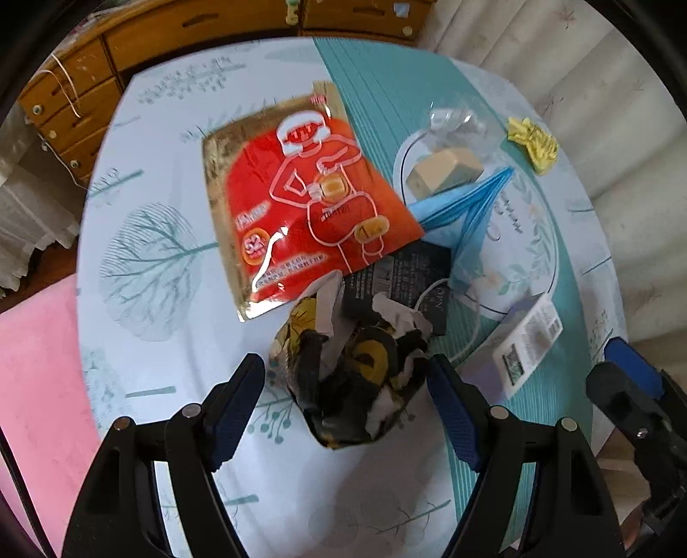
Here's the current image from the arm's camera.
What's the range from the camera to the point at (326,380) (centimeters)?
It's 9.7 cm away.
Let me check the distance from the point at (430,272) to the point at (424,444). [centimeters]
Straight line: 11.4 cm.
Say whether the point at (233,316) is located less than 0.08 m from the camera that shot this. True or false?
False.
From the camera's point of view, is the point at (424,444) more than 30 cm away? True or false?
False.
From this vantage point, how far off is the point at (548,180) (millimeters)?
The depth is 250 mm.
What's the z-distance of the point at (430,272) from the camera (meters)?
It's roughly 0.163 m from the lens.
